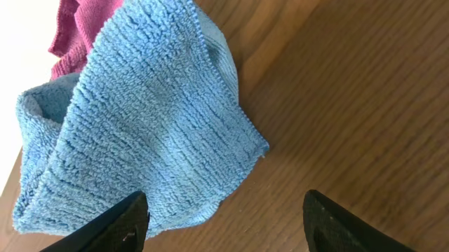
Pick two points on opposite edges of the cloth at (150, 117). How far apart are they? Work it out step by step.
True size ≈ 14.7 cm
Edge pixels: (18, 115), (248, 119)
Size in the image = sqrt((248 - 18)^2 + (119 - 115)^2) = 230 px
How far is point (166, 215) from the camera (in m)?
0.142
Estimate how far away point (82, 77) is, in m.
0.104
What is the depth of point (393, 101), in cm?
10.4
